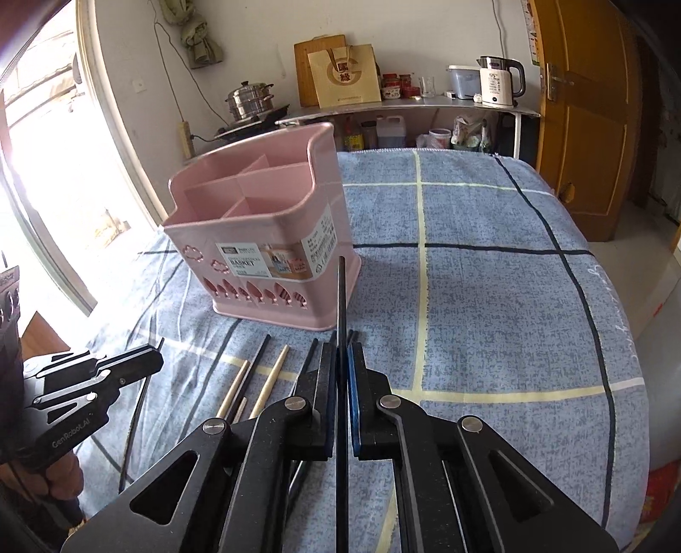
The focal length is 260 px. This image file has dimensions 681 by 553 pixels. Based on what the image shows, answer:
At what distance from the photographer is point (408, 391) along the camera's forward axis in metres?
0.163

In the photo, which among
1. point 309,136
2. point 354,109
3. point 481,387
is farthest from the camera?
point 354,109

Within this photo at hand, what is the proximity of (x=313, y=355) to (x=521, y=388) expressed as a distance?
159 mm

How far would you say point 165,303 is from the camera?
284 mm

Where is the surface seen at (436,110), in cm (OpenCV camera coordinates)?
(54.4, -97.7, 115.0)

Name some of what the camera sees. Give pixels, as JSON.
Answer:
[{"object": "black chopstick", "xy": [341, 306]}]

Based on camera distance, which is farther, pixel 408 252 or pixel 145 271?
pixel 145 271

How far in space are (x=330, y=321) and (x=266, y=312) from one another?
0.061 meters

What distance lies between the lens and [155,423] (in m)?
0.172

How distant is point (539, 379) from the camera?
0.450 ft

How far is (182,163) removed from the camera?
47.59 inches

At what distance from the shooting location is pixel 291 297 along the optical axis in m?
0.203

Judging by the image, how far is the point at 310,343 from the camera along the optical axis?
8.17 inches

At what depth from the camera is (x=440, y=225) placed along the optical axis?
278mm

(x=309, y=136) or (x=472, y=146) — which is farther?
(x=472, y=146)

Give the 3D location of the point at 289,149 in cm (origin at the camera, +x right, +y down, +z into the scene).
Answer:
(-4.3, -11.7, 20.2)

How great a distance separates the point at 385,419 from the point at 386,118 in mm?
1486

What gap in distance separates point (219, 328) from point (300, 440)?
0.204 m
